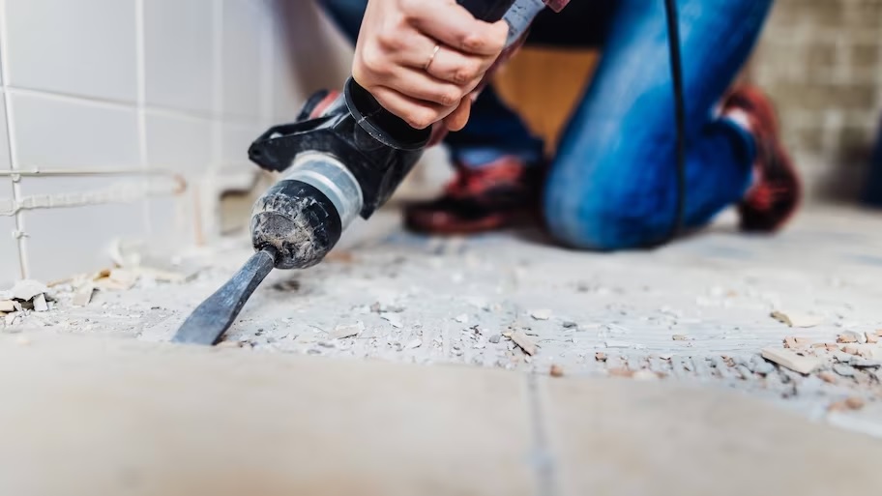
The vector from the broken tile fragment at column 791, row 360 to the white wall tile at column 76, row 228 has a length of 483 mm.
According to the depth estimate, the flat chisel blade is 387 mm from the camera.
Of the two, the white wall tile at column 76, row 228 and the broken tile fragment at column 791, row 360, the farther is the white wall tile.
